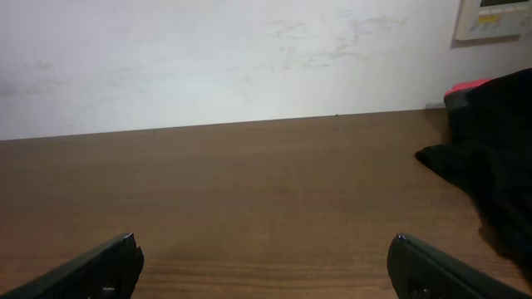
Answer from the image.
**Give the along-axis distance from the fingertip plane to the black fabric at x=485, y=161.**
Roughly 9.3 in.

**lateral delta fingertips to the black fabric**
Approximately 11.2 in right.

